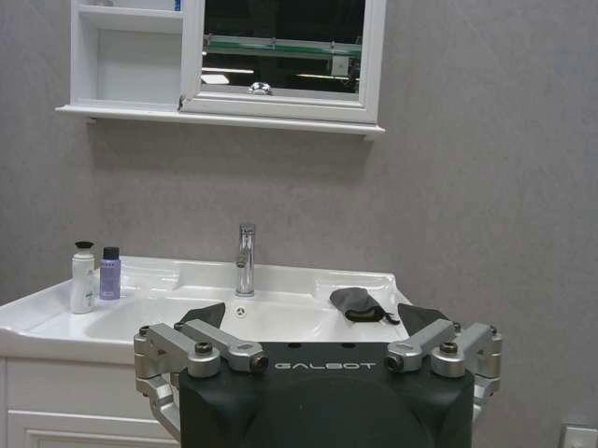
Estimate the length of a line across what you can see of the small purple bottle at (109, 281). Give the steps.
Actual size ≈ 11.9 cm
Edge pixels: (109, 247), (109, 301)
Apparent size = 301 − 247 = 54 px
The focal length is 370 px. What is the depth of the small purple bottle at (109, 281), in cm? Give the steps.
Distance from the camera = focal length × actual size / apparent size = 370 × 11.9 / 54 = 81.5 cm
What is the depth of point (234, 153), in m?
0.950
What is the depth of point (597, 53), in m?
0.908
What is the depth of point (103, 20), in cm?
86.2
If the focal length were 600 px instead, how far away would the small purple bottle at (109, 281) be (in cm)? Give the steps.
Distance from the camera = focal length × actual size / apparent size = 600 × 11.9 / 54 = 132.2 cm
